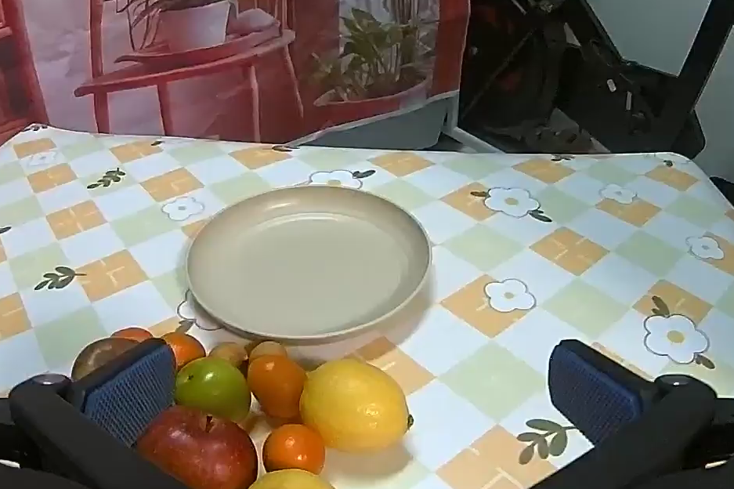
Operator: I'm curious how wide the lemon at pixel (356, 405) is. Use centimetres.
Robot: It's about 6.1 centimetres across.
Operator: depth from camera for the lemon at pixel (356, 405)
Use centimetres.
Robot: Depth: 31.4 centimetres.
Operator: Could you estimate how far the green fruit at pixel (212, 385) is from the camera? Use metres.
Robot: 0.328 metres.
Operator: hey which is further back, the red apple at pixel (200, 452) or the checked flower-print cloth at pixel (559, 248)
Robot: The checked flower-print cloth is deeper.
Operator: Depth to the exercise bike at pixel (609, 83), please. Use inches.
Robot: Roughly 42.6 inches.
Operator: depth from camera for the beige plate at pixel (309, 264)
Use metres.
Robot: Around 0.483 metres.
